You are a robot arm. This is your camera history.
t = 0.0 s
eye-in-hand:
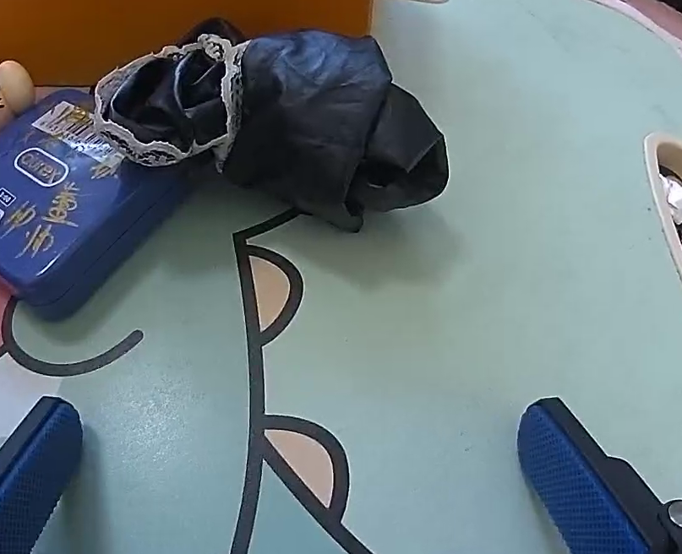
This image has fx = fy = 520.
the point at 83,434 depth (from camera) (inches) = 4
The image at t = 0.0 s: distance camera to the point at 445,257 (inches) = 6
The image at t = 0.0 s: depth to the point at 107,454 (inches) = 4
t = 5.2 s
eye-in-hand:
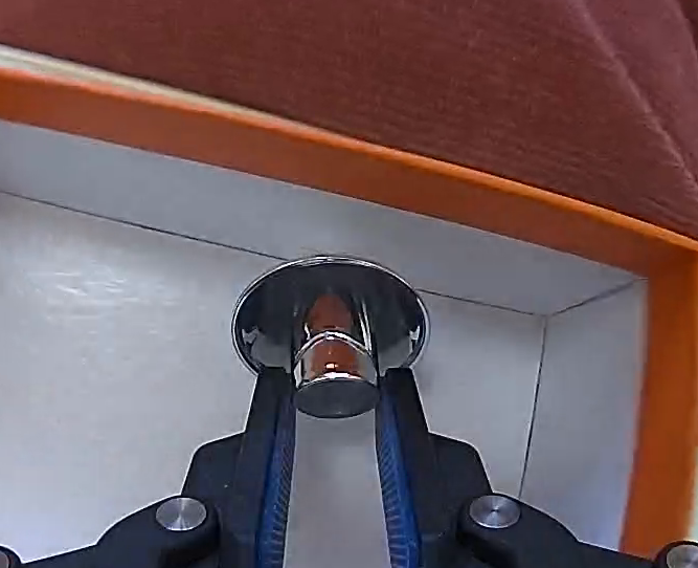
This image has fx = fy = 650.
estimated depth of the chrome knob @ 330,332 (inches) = 5
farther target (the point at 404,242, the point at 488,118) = point at 488,118
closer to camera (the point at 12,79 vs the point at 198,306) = point at 12,79
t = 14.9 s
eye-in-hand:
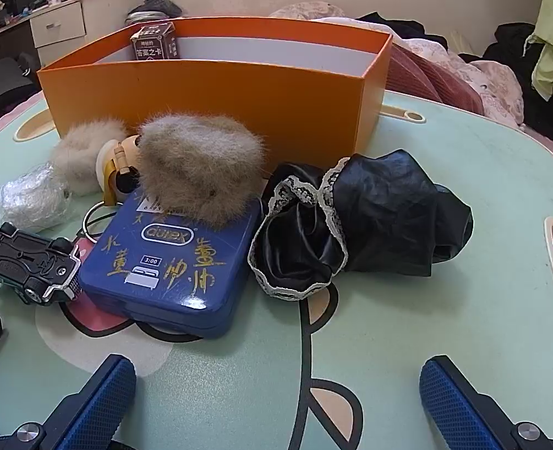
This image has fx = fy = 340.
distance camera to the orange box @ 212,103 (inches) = 7
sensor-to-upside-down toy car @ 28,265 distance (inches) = 5
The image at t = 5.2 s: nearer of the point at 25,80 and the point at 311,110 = point at 25,80
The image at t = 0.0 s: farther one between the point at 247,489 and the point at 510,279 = point at 510,279
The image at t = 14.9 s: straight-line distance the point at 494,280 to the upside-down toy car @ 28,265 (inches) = 8
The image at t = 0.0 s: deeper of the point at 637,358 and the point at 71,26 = point at 71,26
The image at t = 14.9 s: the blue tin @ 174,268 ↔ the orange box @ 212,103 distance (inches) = 4
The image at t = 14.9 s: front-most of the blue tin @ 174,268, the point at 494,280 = blue tin @ 174,268
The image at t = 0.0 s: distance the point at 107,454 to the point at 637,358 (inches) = 6
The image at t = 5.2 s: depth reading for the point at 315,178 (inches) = 4
